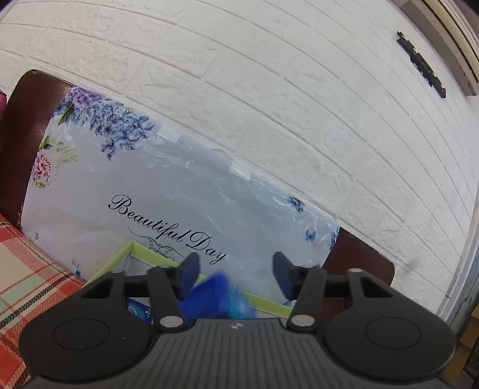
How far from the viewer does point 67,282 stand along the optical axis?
227 mm

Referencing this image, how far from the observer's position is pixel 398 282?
414 millimetres

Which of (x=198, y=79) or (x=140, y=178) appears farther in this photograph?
(x=198, y=79)

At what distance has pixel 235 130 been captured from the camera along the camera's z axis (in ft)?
1.032

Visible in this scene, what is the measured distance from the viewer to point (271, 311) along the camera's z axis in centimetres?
31.1

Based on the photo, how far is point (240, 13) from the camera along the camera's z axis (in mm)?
292

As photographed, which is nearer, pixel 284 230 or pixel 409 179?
pixel 284 230

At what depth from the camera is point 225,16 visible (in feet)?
0.948

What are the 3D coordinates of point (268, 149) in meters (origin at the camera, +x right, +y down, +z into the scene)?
(0.048, -0.079, 0.326)

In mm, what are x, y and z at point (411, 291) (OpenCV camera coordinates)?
(485, 247, 433)

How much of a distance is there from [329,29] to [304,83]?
17.2 cm

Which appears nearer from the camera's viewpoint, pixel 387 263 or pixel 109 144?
pixel 109 144

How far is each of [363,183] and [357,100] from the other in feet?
0.519

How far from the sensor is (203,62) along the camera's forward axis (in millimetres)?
295

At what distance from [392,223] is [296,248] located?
251 mm

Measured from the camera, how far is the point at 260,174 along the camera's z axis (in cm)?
32.4

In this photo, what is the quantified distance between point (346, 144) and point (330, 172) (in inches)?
2.45
